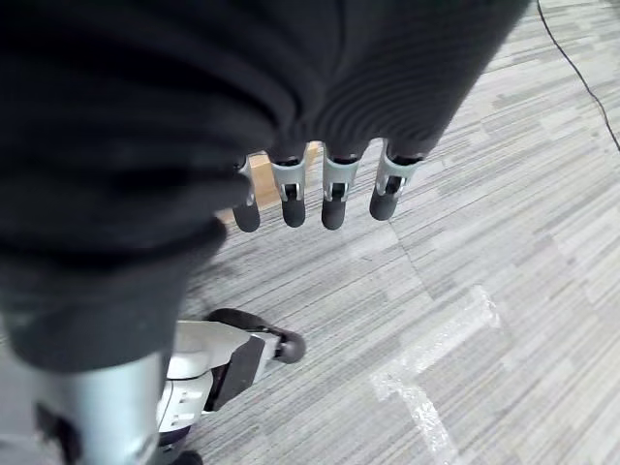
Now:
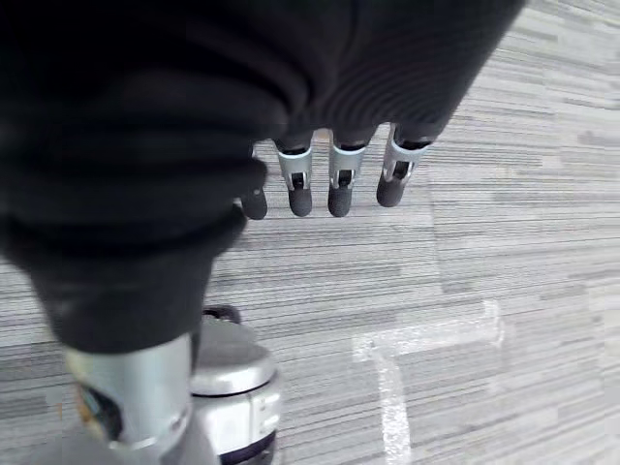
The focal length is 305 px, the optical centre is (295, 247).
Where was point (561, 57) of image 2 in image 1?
hidden
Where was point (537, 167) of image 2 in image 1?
[467, 147]
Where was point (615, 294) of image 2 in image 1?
[579, 231]
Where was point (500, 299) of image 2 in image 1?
[483, 282]
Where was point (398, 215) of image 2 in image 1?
[364, 245]
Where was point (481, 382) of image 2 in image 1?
[497, 365]
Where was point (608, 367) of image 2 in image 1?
[599, 298]
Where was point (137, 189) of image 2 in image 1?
on the gripper
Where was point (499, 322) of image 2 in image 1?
[490, 303]
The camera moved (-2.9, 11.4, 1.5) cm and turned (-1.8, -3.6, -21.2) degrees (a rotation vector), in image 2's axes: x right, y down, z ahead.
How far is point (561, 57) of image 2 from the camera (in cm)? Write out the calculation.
Match in image 1: hidden, so can't triangulate
Depth ≈ 89.6 cm
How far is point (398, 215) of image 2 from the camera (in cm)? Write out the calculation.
Match in image 1: (364, 245)
Lens distortion: small
Without the rotation = (364, 245) rotated by (1.8, 3.6, 21.2) degrees = (382, 265)
Disparity in y = 265 - 215 = 50 px
Pixels from centre = 265 - 247 = 18 px
Depth = (focal length * move down - pixels from centre * move ahead) / disparity = (305 * 11.4 - 18 * 1.5) / 50 = (3477 - 27) / 50 = 3450 / 50 = 69.0 cm
